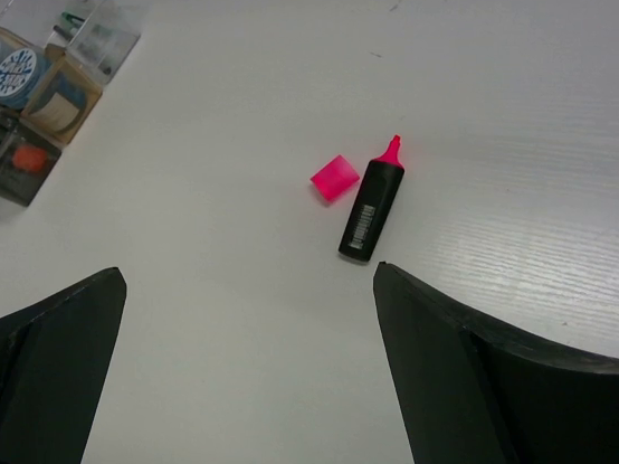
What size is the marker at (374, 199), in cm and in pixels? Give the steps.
Real size ≈ 9.9 cm
Edge pixels: (352, 257), (398, 136)
Size in pixels = √((398 − 352)² + (257 − 136)²) = 129 px
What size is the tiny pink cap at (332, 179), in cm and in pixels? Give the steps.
Real size ≈ 3.0 cm
Edge pixels: (319, 191), (350, 165)
Size in pixels = √((350 − 319)² + (191 − 165)²) = 40 px
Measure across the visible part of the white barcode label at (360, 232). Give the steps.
Real size ≈ 3.1 cm
Edge pixels: (355, 247), (369, 206)
Size in pixels = √((369 − 355)² + (247 − 206)²) = 43 px
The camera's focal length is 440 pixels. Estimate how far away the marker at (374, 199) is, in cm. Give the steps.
Depth = focal length × real size ÷ size in pixels = 440 × 9.9 ÷ 129 = 33.8 cm
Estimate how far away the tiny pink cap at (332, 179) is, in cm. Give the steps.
Depth = focal length × real size ÷ size in pixels = 440 × 3.0 ÷ 40 = 33.0 cm
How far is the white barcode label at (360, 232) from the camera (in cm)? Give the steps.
Depth = focal length × real size ÷ size in pixels = 440 × 3.1 ÷ 43 = 31.7 cm
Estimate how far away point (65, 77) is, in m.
0.450
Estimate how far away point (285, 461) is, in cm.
28.8
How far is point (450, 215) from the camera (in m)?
0.307
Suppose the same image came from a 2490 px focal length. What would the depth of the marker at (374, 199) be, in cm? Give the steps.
Depth = focal length × real size ÷ size in pixels = 2490 × 9.9 ÷ 129 = 191.1 cm
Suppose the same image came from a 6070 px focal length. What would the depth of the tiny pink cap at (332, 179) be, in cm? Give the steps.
Depth = focal length × real size ÷ size in pixels = 6070 × 3.0 ÷ 40 = 455.2 cm
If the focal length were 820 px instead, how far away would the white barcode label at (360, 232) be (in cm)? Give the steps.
Depth = focal length × real size ÷ size in pixels = 820 × 3.1 ÷ 43 = 59.1 cm
